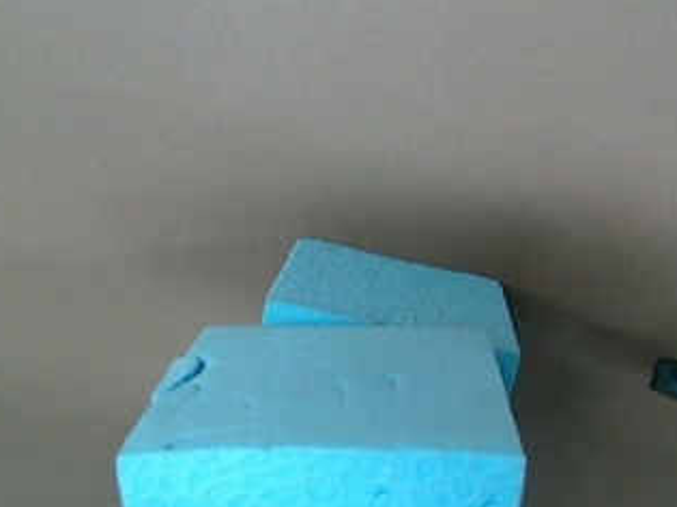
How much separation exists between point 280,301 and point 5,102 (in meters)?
0.11

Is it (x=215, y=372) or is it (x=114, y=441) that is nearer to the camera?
(x=215, y=372)

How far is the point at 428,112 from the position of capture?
0.749 feet

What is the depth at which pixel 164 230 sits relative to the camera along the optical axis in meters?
0.24

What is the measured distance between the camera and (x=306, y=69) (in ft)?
0.75

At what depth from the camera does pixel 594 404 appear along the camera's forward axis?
246 mm

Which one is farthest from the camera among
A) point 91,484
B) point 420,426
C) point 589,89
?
point 91,484

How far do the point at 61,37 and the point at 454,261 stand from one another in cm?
12.6

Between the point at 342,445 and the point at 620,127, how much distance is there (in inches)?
5.57

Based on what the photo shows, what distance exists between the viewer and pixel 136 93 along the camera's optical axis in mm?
234

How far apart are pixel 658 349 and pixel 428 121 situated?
0.311ft

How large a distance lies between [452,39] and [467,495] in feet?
0.45

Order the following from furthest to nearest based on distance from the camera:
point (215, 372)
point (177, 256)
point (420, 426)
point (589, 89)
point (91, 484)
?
point (91, 484)
point (177, 256)
point (589, 89)
point (215, 372)
point (420, 426)

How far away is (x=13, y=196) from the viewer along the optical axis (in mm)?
245

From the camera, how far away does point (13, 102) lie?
23.8 centimetres

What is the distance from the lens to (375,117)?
23.0 cm

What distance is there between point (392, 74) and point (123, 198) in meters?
0.08

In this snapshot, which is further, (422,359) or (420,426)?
(422,359)

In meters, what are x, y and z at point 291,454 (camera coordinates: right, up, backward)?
(-0.007, -0.029, -0.123)

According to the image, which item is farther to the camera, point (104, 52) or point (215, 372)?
point (104, 52)

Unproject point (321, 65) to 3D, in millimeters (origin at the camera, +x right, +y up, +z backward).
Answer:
(-5, 52, -228)

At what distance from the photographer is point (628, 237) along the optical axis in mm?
232

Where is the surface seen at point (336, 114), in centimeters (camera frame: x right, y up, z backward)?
(0.0, 3.9, -23.1)
